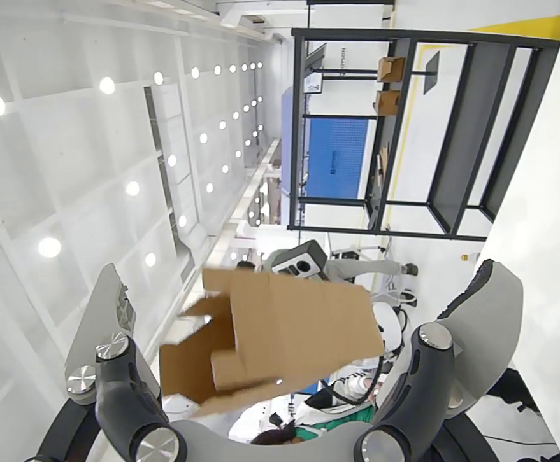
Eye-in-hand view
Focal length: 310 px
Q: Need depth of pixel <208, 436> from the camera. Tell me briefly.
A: It's 2.4 inches away.
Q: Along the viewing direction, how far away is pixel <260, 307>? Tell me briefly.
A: Its depth is about 9.0 inches.
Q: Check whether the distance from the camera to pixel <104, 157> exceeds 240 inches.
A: No.
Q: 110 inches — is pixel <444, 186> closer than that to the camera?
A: Yes.
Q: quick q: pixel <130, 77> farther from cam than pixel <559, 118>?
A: Yes.
